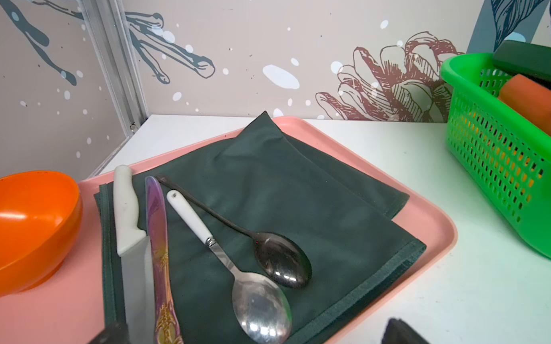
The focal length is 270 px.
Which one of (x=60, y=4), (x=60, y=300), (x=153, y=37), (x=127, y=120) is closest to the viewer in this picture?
(x=60, y=300)

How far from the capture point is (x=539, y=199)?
226mm

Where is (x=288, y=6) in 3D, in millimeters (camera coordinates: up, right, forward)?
(230, 18, 409)

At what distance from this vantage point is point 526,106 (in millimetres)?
281

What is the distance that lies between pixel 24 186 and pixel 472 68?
0.50m

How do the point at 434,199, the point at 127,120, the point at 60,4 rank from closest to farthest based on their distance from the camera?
the point at 434,199
the point at 60,4
the point at 127,120

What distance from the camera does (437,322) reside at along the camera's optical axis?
0.20 metres

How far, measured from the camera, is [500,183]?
0.27 meters

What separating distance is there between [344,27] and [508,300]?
0.37 meters

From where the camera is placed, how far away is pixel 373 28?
0.42 meters

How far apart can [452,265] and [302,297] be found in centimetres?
13.2

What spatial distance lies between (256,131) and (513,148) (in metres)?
0.26

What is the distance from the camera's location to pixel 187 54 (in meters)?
0.45

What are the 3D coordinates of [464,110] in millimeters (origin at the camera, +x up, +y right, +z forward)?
(63, 206, 315)

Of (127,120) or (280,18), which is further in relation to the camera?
(127,120)

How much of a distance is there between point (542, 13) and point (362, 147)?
0.31m

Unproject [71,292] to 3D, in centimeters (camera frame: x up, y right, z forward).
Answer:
(-9.1, -16.4, 20.2)

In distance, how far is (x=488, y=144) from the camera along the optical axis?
0.28 m

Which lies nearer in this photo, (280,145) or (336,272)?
(336,272)

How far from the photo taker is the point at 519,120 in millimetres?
227

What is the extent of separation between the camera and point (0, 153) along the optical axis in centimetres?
27.1

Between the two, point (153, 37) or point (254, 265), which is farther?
point (153, 37)

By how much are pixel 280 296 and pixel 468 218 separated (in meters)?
0.21
